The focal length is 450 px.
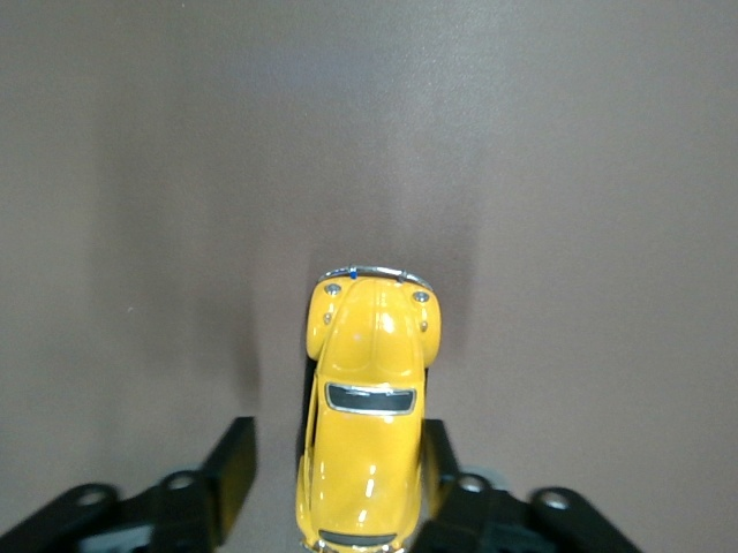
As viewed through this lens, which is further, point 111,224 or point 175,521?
point 111,224

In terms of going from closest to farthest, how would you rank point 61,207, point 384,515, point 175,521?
point 175,521 < point 384,515 < point 61,207

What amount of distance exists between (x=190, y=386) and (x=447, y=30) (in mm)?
163

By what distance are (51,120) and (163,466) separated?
0.433ft

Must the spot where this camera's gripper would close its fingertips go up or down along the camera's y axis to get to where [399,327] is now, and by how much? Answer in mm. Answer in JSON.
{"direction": "up", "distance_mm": 44}

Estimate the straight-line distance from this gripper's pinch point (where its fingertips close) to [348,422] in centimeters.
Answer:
3.5

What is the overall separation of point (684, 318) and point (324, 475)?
0.500ft

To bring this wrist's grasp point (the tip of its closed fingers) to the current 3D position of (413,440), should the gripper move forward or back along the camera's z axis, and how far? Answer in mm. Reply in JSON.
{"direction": "back", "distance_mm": 26}

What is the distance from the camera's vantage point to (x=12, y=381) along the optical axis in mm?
162

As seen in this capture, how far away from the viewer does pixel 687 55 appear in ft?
0.55

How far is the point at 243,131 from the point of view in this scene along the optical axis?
0.16 meters

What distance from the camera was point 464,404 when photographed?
17.5cm

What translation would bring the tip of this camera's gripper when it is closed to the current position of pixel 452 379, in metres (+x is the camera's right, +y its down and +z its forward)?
(0.042, -0.020, 0.010)

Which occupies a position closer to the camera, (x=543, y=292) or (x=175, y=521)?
(x=175, y=521)

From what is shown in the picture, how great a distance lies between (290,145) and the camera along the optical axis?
6.38 inches

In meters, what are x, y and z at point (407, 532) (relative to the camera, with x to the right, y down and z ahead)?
(0.012, 0.083, 0.144)

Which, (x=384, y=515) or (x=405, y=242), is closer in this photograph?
(x=384, y=515)

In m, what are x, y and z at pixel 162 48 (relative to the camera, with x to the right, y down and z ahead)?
(-0.074, -0.081, 0.155)

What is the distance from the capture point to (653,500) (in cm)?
18.3

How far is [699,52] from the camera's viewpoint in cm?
16.8

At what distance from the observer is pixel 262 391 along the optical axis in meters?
0.17

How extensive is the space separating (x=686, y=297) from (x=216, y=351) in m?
0.19

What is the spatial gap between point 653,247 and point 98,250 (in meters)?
0.21

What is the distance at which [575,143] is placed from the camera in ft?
0.55

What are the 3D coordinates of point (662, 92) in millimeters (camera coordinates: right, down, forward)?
(111, -71, 168)

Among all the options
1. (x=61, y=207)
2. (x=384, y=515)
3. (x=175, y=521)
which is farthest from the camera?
(x=61, y=207)
